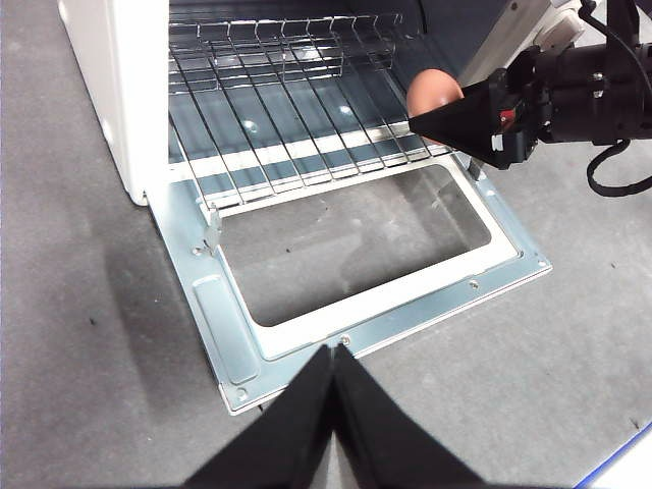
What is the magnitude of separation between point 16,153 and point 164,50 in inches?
7.88

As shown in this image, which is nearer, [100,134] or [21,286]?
[21,286]

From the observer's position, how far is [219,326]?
32.4cm

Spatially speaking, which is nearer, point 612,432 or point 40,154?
point 40,154

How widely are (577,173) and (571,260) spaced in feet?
0.437

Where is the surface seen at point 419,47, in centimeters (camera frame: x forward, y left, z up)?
(47.2, -8.7, 20.1)

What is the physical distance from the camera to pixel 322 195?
419 millimetres

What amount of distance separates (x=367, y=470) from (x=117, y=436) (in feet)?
0.865

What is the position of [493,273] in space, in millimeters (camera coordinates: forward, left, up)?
(413, -143, -25)

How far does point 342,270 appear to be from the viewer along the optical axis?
388mm

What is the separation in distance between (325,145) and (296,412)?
1.065 ft

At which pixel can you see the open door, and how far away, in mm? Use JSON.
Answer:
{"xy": [357, 325], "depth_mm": 346}

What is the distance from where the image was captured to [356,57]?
486mm

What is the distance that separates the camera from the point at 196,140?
39.1cm

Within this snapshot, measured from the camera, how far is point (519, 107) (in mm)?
334

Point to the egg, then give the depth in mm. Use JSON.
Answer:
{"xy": [434, 92], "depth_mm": 373}

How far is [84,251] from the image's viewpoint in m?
0.328

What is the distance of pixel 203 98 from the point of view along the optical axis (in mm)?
413

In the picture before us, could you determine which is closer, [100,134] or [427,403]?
[427,403]
